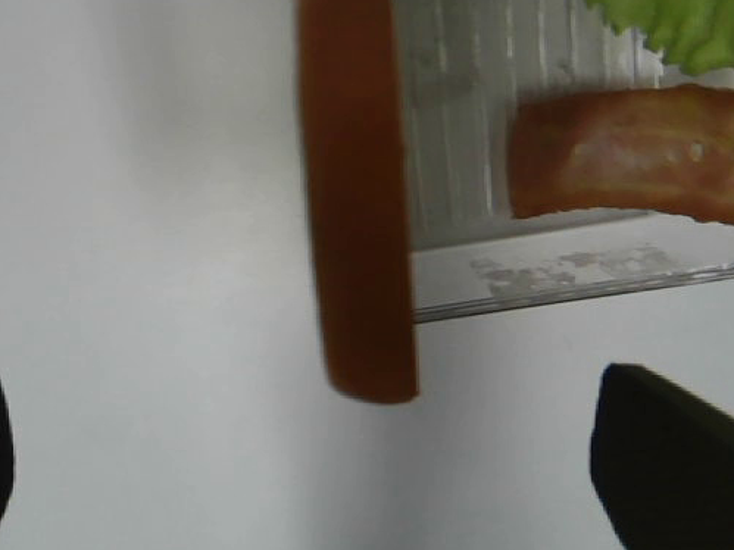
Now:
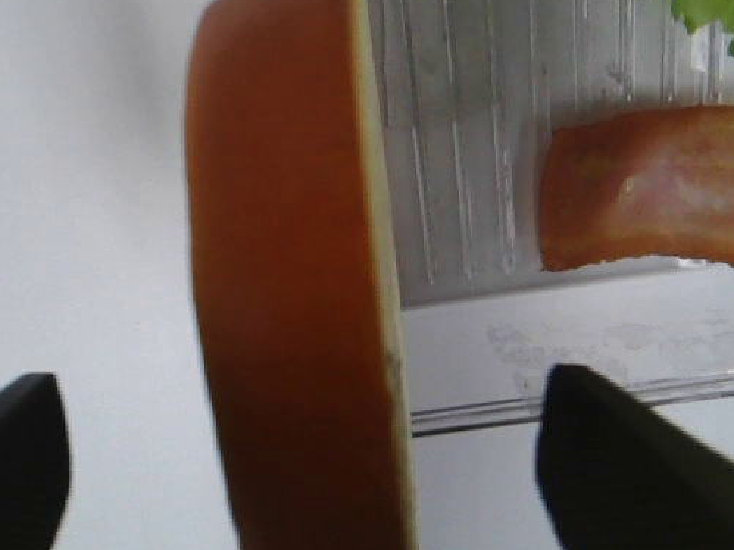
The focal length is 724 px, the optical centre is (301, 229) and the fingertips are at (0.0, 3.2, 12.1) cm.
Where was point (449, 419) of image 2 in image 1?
[441, 313]
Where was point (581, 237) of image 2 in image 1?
[542, 191]
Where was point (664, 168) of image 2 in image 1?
[603, 137]
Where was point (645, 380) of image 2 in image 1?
[588, 282]
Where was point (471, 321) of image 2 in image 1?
[457, 257]
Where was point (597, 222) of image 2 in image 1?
[555, 179]
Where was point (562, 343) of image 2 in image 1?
[526, 266]
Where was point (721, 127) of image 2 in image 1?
[644, 104]
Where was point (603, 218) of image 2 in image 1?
[559, 176]
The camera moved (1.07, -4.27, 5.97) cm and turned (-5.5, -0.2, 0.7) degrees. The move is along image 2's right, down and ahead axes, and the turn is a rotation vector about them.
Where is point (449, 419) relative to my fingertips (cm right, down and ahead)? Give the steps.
In image 1: (441, 313)
Lens distortion: small
Without the rotation = (441, 313) rotated by (5.5, 0.2, -0.7) degrees = (443, 241)
Disparity in y = 241 − 419 = -178 px
Pixels from centre = 241 − 229 = 12 px
Depth = (focal length × move down − pixels from centre × move ahead) / disparity = (724 × (-4.27) − 12 × 5.97) / (-178) = (-3091.48 − 71.64) / (-178) = -3163.12 / (-178) = 17.8 cm
Right of the camera = (x − centre x) × depth / focal length = (449 − 301) × 17.8 / 724 = 3.6 cm
Down from the camera = (y − centre y) × depth / focal length = (419 − 229) × 17.8 / 724 = 4.7 cm
Offset = (right, down, depth) − fingertips = (3.6, 4.7, 17.8) − (0.0, 3.2, 12.1) = (3.6, 1.5, 5.7) cm
Between the fingers? no
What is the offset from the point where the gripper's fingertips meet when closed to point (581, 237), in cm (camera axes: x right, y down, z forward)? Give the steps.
In image 1: (542, 191)
Lens distortion: small
Without the rotation = (542, 191) rotated by (5.5, 0.2, -0.7) degrees = (546, 118)
Disparity in y = 118 − 237 = -119 px
Pixels from centre = 118 − 229 = -111 px
Depth = (focal length × move down − pixels from centre × move ahead) / disparity = (724 × (-4.27) − (-111) × 5.97) / (-119) = (-3091.48 − (-662.67)) / (-119) = -2428.81 / (-119) = 20.4 cm
Right of the camera = (x − centre x) × depth / focal length = (581 − 301) × 20.4 / 724 = 7.9 cm
Down from the camera = (y − centre y) × depth / focal length = (237 − 229) × 20.4 / 724 = 0.2 cm
Offset = (right, down, depth) − fingertips = (7.9, 0.2, 20.4) − (0.0, 3.2, 12.1) = (7.9, -3.0, 8.3) cm
Between the fingers? no
